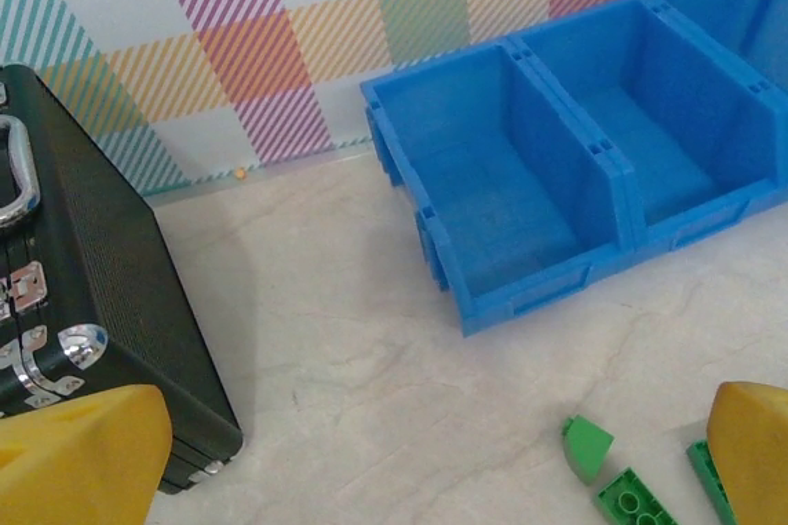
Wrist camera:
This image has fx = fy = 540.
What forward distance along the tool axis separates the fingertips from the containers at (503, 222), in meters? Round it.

0.40

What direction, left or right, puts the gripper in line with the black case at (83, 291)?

left

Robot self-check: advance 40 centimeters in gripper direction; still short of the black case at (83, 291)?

no

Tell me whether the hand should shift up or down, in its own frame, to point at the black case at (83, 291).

down

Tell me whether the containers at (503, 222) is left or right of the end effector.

right

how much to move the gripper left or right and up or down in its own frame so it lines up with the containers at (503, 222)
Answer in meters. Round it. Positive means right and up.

[0.07, -0.17]

